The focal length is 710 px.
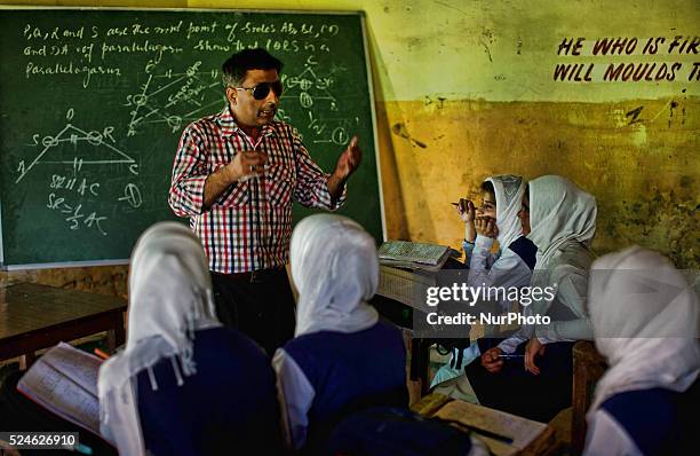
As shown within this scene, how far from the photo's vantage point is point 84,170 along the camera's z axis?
388 cm

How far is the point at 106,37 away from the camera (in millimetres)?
3904

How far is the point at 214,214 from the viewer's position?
297 cm

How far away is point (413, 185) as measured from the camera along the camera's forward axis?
448 centimetres

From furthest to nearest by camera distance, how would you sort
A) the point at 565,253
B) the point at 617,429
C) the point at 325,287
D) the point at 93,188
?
the point at 93,188, the point at 565,253, the point at 325,287, the point at 617,429

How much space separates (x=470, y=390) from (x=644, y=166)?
2121 millimetres

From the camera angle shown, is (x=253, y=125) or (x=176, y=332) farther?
(x=253, y=125)

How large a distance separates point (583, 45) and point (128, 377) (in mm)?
3565

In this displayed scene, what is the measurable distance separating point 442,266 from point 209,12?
2068 mm

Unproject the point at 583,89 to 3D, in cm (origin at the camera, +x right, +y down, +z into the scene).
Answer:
(141, -83, 426)

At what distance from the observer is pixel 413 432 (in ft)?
5.04

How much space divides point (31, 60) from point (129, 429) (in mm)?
2841

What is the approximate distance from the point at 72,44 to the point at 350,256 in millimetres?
2699

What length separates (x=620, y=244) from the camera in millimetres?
4332

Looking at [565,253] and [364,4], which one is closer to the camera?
[565,253]

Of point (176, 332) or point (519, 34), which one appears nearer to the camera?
point (176, 332)

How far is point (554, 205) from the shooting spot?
3.00 meters

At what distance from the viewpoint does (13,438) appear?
1.85 metres

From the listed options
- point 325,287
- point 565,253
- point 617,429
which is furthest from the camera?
point 565,253

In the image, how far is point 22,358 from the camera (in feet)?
10.4

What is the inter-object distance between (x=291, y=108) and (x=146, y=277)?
2658mm

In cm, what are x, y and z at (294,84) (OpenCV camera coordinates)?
(-33, -85, 415)

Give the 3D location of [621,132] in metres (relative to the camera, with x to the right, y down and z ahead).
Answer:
(1.64, -0.58, 4.25)
